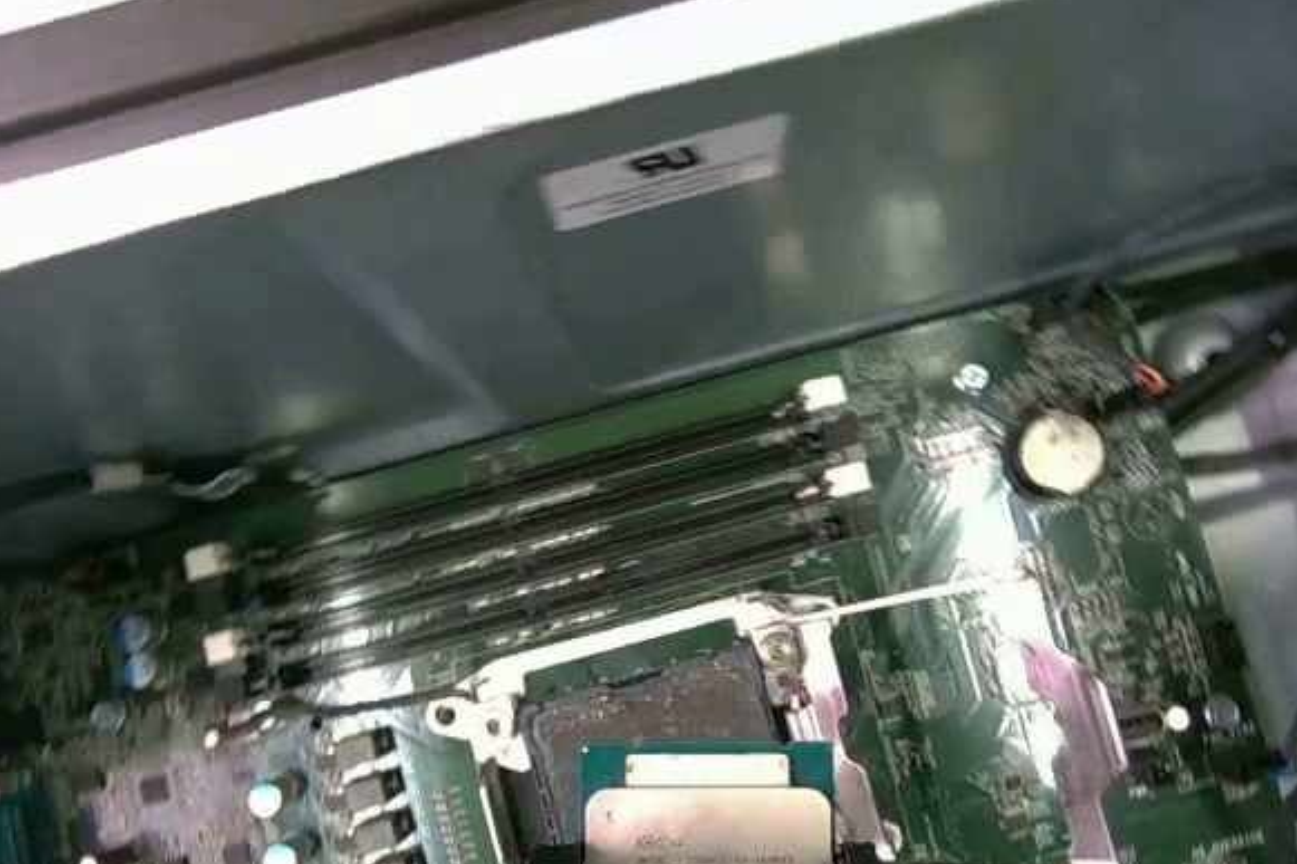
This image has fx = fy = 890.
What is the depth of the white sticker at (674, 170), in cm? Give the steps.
Physical size ≈ 3.1 cm
Edge pixels: (547, 205), (783, 142)
Size in pixels = √((783 - 547)² + (205 - 142)²) = 244 px
Depth = focal length × physical size / size in pixels = 890 × 3.1 / 244 = 11.3 cm
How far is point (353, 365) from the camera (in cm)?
15.1
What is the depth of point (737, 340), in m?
0.20
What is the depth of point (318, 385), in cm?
15.7
